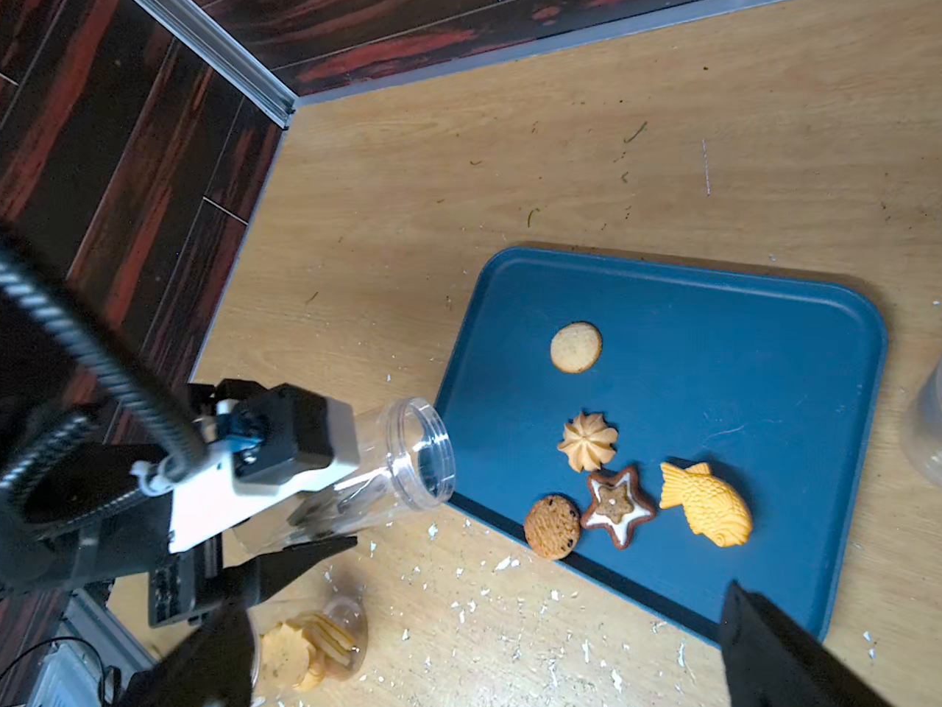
Question: Printing this photo line by line beginning at the top, would the plain round cookie at column 578, row 338 start printing later than the chip cookie at column 554, row 519?
Answer: no

Question: If I widen the canvas only on the side where the chip cookie at column 554, row 519 lies relative to the gripper, do I extend the left or right edge?
Answer: right

